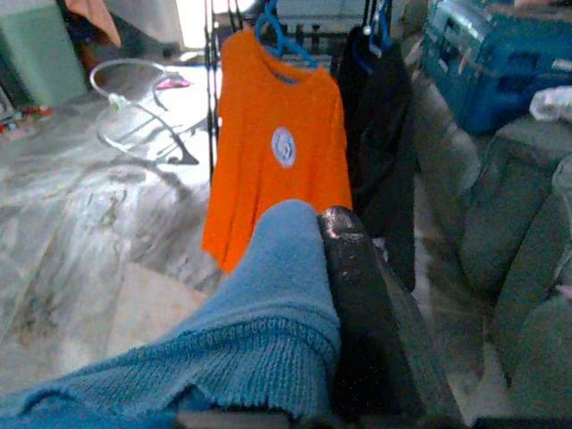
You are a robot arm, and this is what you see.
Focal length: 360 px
Between the blue shirt seen at (260, 322) and point (63, 355), what's the distance?
A) 110.8 centimeters
B) 20.4 centimeters
C) 63.1 centimeters
D) 35.9 centimeters
A) 110.8 centimeters
quick check: point (264, 167) or the blue shirt seen at (260, 322) closer to cam?
A) point (264, 167)
B) the blue shirt seen at (260, 322)
B) the blue shirt seen at (260, 322)
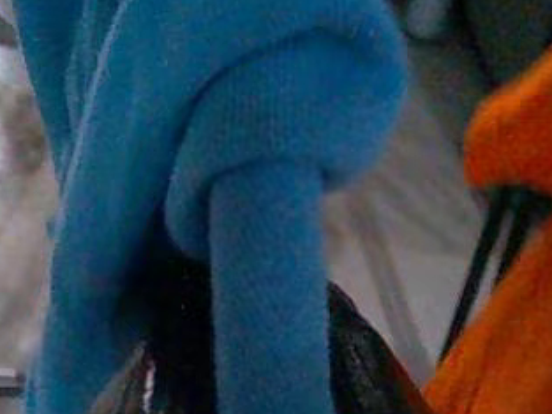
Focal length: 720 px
Between point (156, 127) and the blue garment seen at (272, 97), what's the distance in cm?
1.3 centimeters
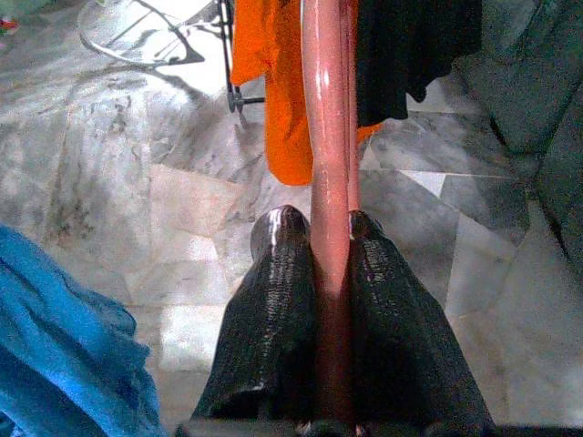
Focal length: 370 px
Between point (196, 270) and point (179, 297), what's the distance?
A) 1.0 centimeters
B) 1.9 centimeters
C) 7.2 centimeters
D) 3.7 centimeters
C) 7.2 centimeters
